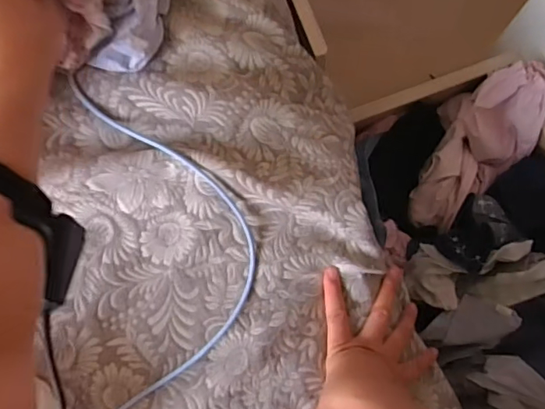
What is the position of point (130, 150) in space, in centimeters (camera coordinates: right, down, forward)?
(-13.0, -5.3, 53.2)

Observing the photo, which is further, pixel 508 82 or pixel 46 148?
pixel 508 82

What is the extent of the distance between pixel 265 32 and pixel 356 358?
0.334m

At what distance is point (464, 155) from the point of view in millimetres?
733

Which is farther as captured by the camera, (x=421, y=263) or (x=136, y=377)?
(x=421, y=263)

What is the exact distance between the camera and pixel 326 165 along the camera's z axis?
0.502 metres

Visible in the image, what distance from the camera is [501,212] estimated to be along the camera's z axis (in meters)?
0.681

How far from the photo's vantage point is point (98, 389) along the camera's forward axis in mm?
516

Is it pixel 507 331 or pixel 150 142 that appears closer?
pixel 150 142

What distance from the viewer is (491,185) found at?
28.78 inches

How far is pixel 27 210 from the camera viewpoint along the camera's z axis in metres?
0.372

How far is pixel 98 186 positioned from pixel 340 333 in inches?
10.48

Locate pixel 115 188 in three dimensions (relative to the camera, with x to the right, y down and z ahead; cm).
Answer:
(-14.1, -1.6, 52.6)

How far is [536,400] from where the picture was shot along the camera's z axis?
66.6 centimetres

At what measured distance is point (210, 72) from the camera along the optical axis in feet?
1.733

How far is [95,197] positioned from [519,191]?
0.555 metres

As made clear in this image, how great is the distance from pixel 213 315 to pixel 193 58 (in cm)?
24.9

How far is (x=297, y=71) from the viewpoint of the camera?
0.533 metres

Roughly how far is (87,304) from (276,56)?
0.971ft

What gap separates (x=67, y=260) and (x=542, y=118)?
0.618 m

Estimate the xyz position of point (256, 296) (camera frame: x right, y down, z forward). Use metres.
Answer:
(-0.012, 0.087, 0.511)
